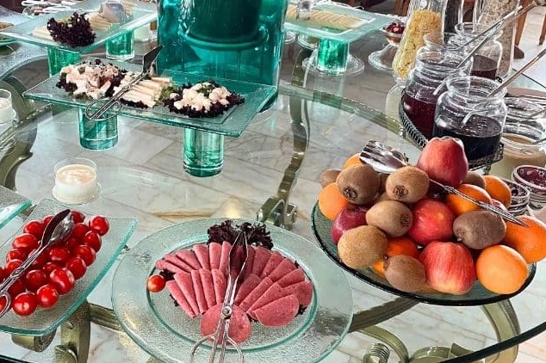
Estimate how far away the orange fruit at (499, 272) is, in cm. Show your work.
Edges: (475, 270), (529, 270)
Physical span ≈ 7.0 cm
Span in pixels = 529 - 475 = 54 px
Focal length ≈ 660 px
Depth = focal length * physical span / span in pixels = 660 * 7.0 / 54 = 85.6 cm
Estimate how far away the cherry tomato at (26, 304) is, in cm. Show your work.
Edges: (12, 304), (37, 304)
Physical span ≈ 3.4 cm
Span in pixels = 37 - 12 = 25 px
Depth = focal length * physical span / span in pixels = 660 * 3.4 / 25 = 89.8 cm
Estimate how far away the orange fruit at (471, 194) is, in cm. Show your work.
Edges: (451, 209), (483, 190)
Physical span ≈ 5.3 cm
Span in pixels = sqrt((483 - 451)^2 + (209 - 190)^2) = 37 px
Depth = focal length * physical span / span in pixels = 660 * 5.3 / 37 = 94.5 cm
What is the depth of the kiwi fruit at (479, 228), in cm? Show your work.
Edges: (452, 229), (506, 229)
Physical span ≈ 7.1 cm
Span in pixels = 506 - 452 = 54 px
Depth = focal length * physical span / span in pixels = 660 * 7.1 / 54 = 86.8 cm
